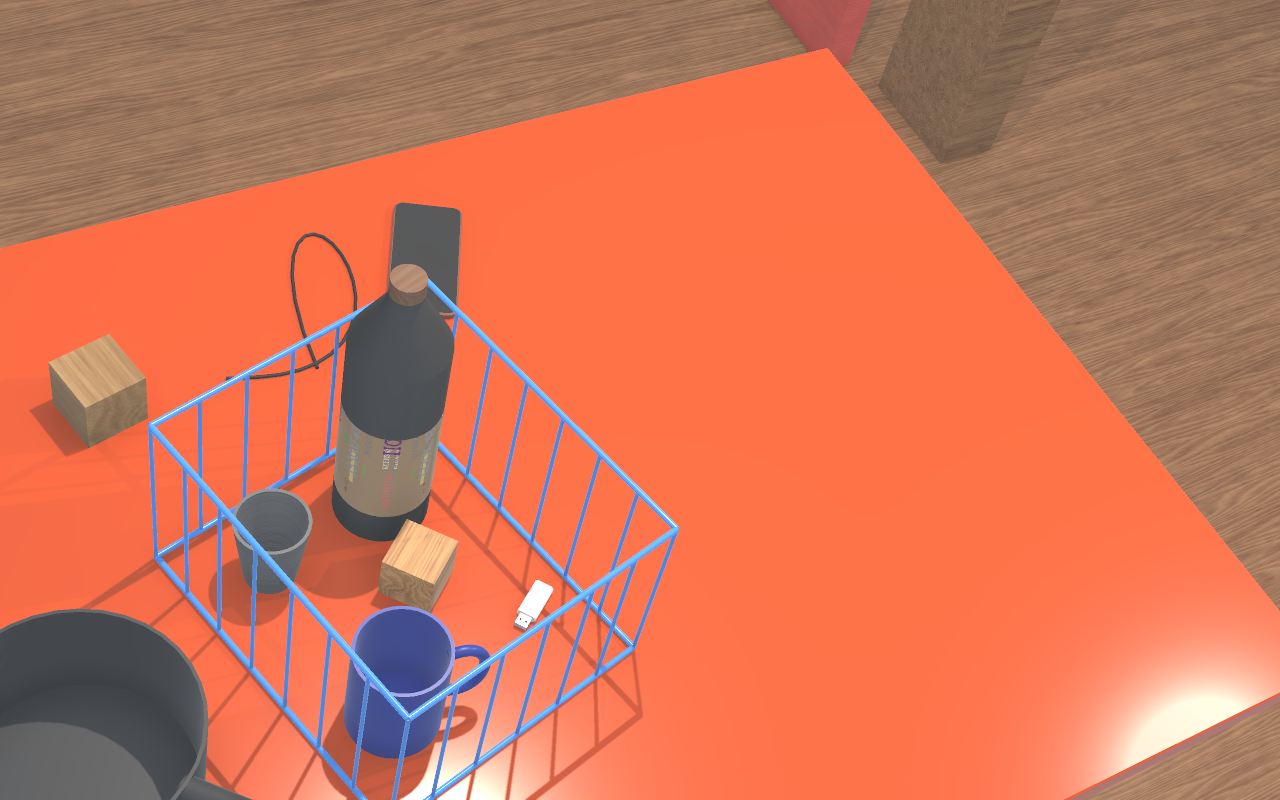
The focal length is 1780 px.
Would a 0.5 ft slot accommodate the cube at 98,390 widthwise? yes
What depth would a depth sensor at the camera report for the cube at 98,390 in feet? 5.2 ft
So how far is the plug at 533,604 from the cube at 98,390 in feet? 1.4 ft
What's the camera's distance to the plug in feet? 5.2 ft
